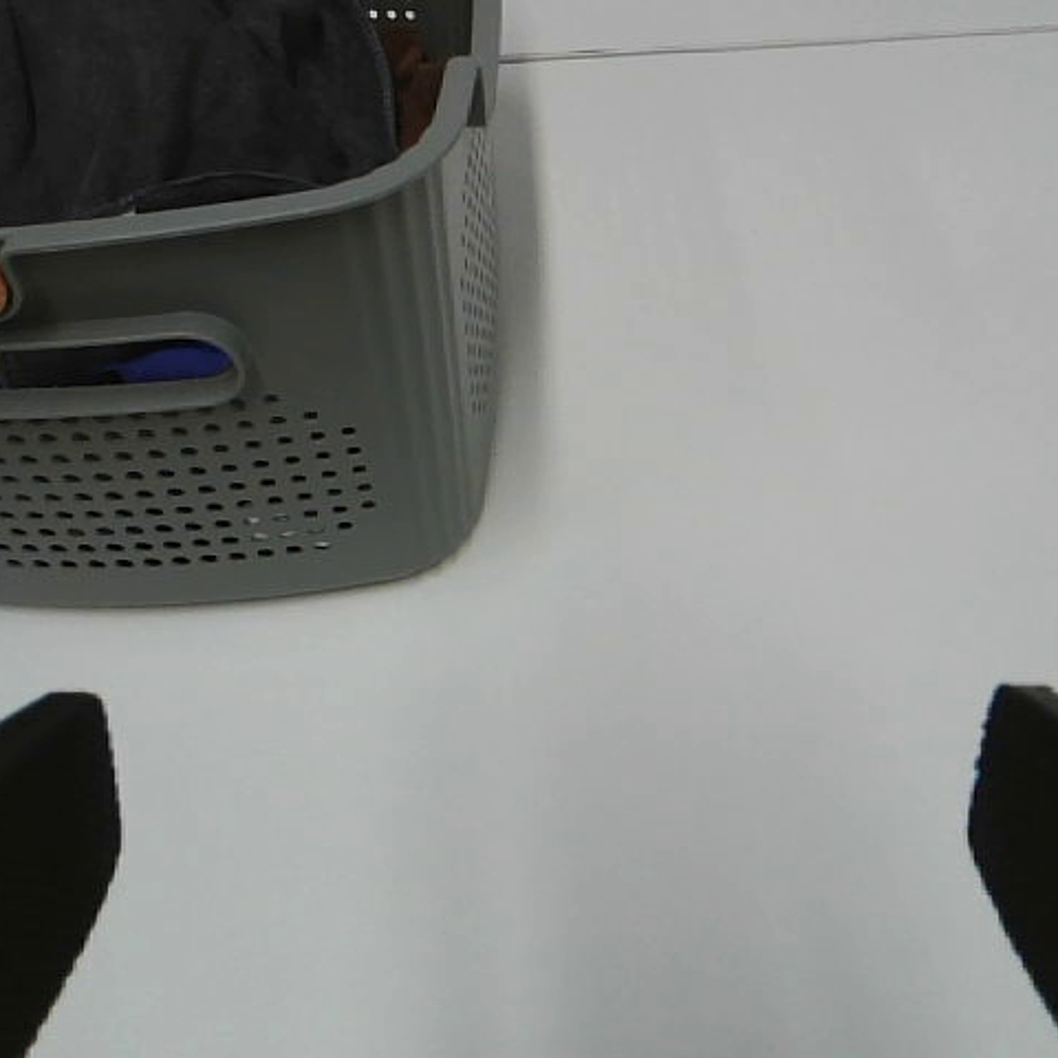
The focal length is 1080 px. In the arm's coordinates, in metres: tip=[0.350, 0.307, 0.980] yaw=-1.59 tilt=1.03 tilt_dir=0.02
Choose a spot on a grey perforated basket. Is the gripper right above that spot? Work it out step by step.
Grey perforated basket: at (318, 468)
Spot straight below the gripper: below the image
Error right in the image ~ -0.085 m
Error up in the image ~ 0.185 m
Image right, in the arm's axes = (cos(yaw), sin(yaw)) = (cos(-1.59), sin(-1.59)) = (-0.019, -1.000)
Image up, in the arm's axes = (-sin(yaw), cos(yaw)) = (1.000, -0.019)
Move = error right * image right + error up * image up = -0.085 * (-0.019, -1.000) + 0.185 * (1.000, -0.019) = (0.187, 0.081) m
Target = tip + move = (0.350, 0.307) + (0.187, 0.081) = (0.537, 0.388) m
Distance to move = sqrt(0.187**2 + 0.081**2) = 0.204 m
Lined up (within 0.02 m)? 0.204 >= 0.02, so no
